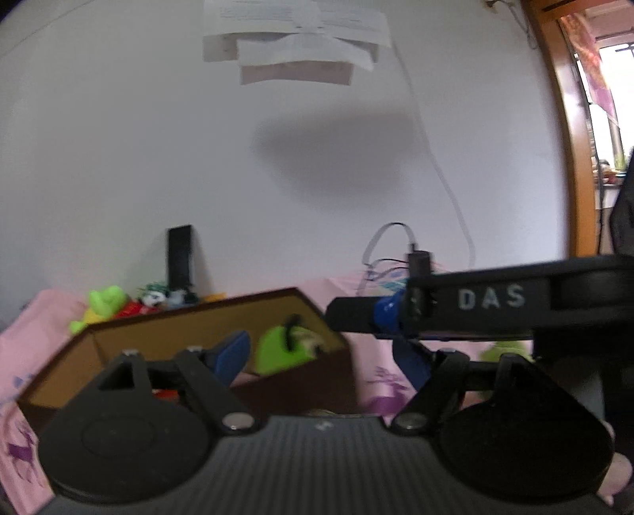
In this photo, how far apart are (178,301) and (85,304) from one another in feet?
1.093

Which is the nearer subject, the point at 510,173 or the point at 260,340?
the point at 260,340

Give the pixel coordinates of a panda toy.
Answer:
[153, 299]

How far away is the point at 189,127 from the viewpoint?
641mm

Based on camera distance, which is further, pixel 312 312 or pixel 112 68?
pixel 112 68

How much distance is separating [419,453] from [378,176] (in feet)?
2.632

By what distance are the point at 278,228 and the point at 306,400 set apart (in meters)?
0.597

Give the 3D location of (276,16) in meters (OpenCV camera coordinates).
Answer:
(-0.092, -0.454, 0.401)

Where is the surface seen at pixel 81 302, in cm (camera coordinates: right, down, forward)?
(-70.9, 12.0, 62.8)

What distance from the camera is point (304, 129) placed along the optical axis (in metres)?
0.718

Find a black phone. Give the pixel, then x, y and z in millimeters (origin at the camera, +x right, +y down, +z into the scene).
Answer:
(179, 258), at (-354, -8, 650)

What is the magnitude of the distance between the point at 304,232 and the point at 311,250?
5.2 cm

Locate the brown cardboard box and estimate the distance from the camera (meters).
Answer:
(198,313), 0.351 meters

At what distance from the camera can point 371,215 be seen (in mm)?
807

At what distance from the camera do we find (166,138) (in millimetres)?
630

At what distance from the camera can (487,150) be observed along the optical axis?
87.4 cm

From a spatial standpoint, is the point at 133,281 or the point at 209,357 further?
the point at 133,281

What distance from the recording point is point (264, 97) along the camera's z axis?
0.674 metres

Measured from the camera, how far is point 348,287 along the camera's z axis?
696 mm

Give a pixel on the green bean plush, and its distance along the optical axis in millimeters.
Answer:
(277,349), 262 millimeters

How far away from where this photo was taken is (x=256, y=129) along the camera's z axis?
2.257 ft

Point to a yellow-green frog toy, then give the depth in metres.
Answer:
[103, 301], 0.523 metres
